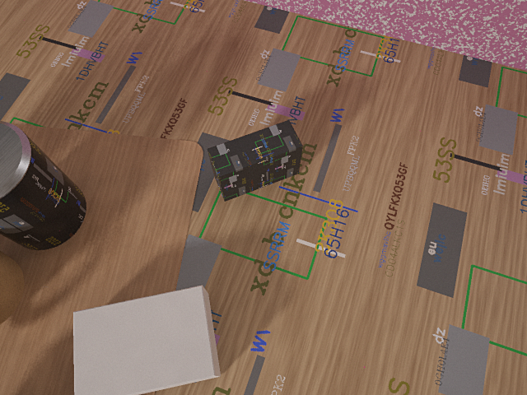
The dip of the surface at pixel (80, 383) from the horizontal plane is 0°.
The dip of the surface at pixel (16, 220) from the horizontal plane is 90°.
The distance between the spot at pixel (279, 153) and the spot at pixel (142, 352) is 8 inches.
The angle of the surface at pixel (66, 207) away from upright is 0°.
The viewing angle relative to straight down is 24°.
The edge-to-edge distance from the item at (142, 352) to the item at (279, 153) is 4 inches.
